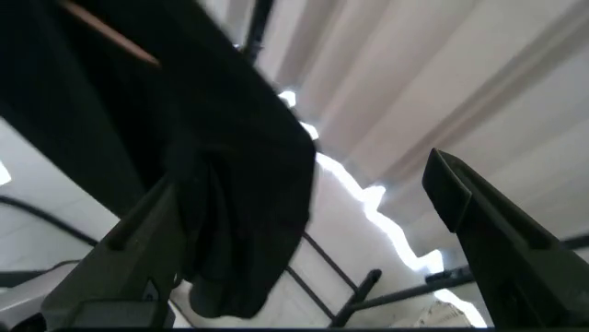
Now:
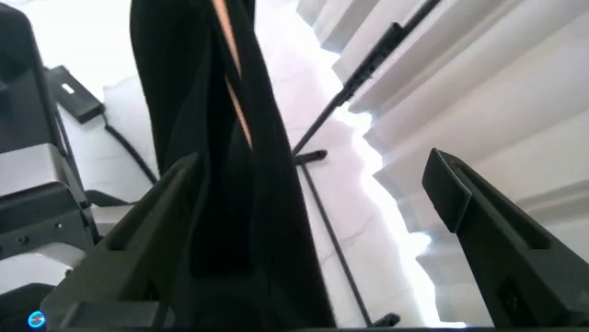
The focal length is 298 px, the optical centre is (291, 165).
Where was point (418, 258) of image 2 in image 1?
[378, 208]
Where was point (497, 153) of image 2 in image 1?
[408, 83]
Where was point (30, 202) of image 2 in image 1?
out of view
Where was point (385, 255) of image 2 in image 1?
[348, 218]
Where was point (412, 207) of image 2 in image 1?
[356, 163]
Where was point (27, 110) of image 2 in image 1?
out of view
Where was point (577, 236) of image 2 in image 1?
[496, 132]
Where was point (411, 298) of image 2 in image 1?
[385, 247]
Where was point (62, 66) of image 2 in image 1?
out of view
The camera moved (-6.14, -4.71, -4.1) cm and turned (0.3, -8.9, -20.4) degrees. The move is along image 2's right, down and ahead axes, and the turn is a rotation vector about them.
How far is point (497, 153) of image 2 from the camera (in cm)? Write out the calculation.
Same point in image 1: (408, 83)
Lens distortion: small
With the camera's turn undone = (408, 83) rotated by (-0.3, 8.9, 20.4) degrees = (488, 136)
Shift in y = 136 - 153 = -17 px
Pixels from centre = 136 - 165 = -29 px
Depth = (focal length × move down - pixels from centre × move ahead) / shift = (298 × (-4.71) - (-29) × (-4.1)) / (-17) = (-1403.58 - 118.9) / (-17) = -1522.48 / (-17) = 89.6 cm
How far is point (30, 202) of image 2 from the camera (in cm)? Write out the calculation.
Same point in image 1: out of view, so can't triangulate
Depth ≈ 31.9 cm
